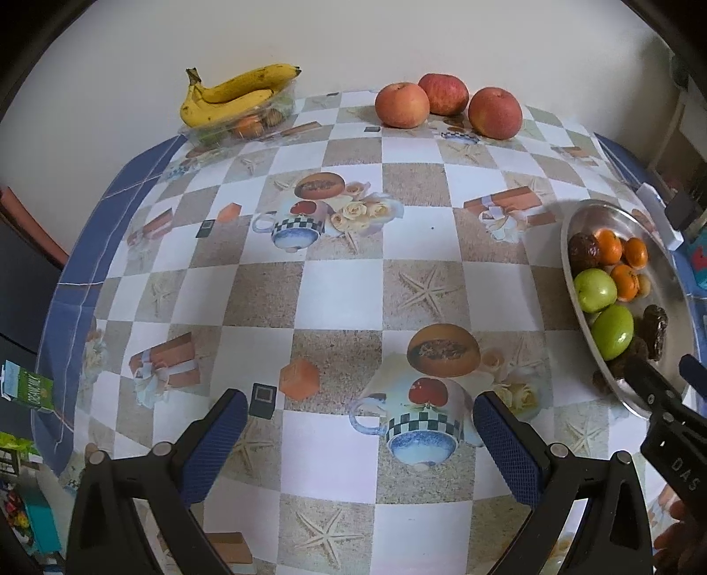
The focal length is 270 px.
Query: Where along the depth axis is the patterned checkered tablecloth @ (336, 283), counting from the camera? Tell me briefly.
Result: 213 mm.
Query: Find the distance between the surface at (154, 413) and the patterned checkered tablecloth @ (336, 283). Answer in a sentence.
Result: I get 203 mm.
Query: How far off is the surface at (465, 323) from whoever took this picture? Tell me briefly.
Result: 189 mm from the camera.
Query: Estimate the true distance between the surface at (249, 314) and the surface at (540, 174). Tell me briefly.
Result: Somewhere around 345 mm.
